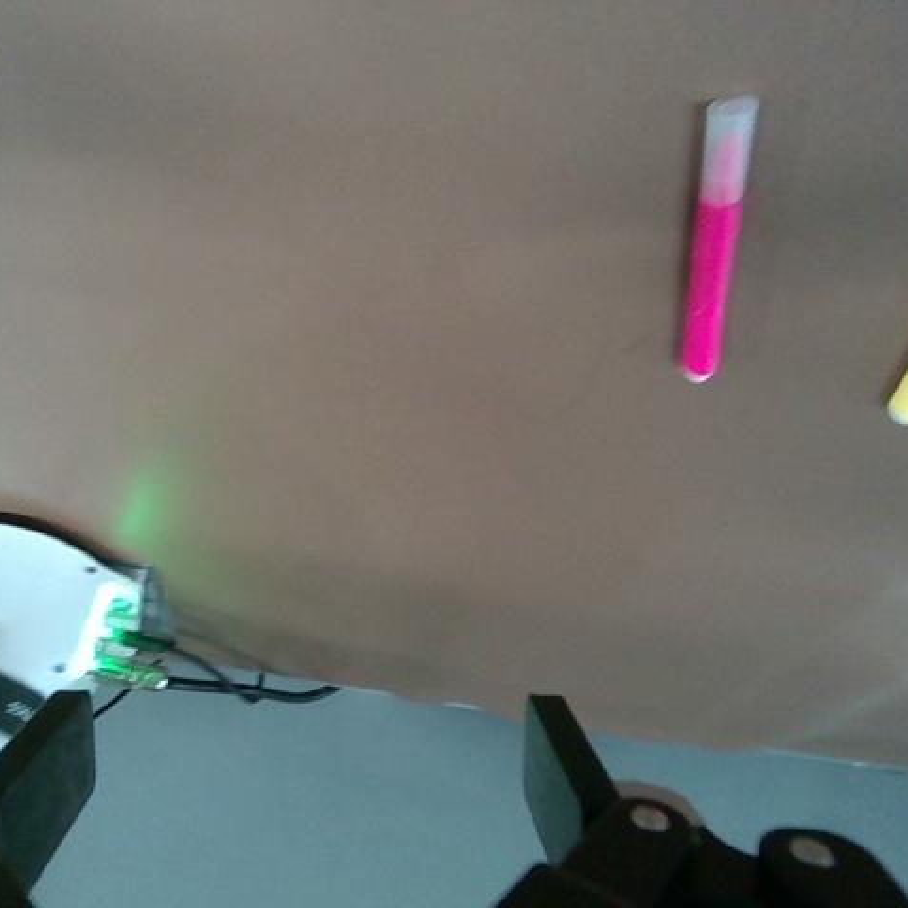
In this camera frame, the fingers aim at the pink marker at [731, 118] once they move up.
I need to move sideways to line up with the pink marker, and the move is 5.6 in to the right.
Depth-wise, along the approach, the pink marker lies in front of the fingers by 4.2 in.
